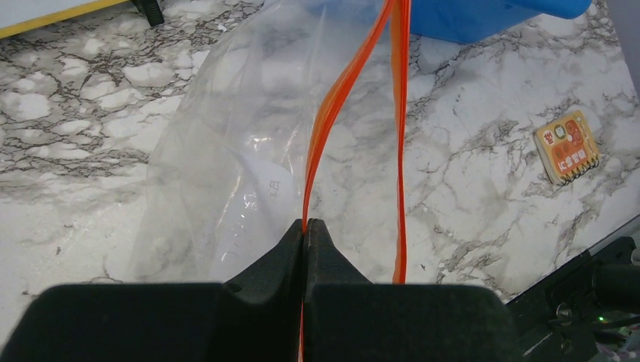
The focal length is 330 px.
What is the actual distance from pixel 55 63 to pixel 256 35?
0.173 m

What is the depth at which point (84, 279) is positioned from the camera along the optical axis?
0.848 feet

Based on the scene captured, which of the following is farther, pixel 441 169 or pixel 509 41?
pixel 509 41

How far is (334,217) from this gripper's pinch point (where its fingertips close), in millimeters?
190

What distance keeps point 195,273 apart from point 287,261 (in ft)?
0.740

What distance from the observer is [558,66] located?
0.488 m

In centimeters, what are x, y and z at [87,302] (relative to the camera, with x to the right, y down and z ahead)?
(-2.4, 1.2, 3.3)

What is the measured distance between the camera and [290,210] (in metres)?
0.322

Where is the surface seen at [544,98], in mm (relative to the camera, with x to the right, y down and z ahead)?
(321, -126, 470)

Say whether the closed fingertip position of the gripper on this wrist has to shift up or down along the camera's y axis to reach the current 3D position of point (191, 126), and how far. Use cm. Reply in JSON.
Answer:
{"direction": "up", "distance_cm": 7.2}

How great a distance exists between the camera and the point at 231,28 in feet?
1.053

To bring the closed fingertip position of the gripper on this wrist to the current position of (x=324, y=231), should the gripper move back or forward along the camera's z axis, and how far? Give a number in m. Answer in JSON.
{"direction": "back", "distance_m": 0.026}

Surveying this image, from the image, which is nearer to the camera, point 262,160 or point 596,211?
point 262,160

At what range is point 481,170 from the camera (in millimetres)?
413

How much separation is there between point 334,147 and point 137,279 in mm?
218

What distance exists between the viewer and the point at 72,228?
25.9 centimetres

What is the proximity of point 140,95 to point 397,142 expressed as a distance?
262 millimetres

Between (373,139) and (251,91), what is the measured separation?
0.456 feet

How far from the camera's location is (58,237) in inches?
10.05

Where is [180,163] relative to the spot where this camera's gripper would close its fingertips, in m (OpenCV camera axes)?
(-0.121, -0.038, 0.143)

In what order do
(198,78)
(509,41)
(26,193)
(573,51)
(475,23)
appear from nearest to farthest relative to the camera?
(26,193) < (198,78) < (475,23) < (509,41) < (573,51)

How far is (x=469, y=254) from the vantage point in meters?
0.393

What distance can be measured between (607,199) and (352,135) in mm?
433

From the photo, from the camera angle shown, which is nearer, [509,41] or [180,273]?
[180,273]

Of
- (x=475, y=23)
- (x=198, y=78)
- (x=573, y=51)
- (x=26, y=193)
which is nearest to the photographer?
(x=26, y=193)

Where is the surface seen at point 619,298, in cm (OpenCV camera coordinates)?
(38.0, 14.5, 41.6)

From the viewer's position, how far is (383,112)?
1.221ft
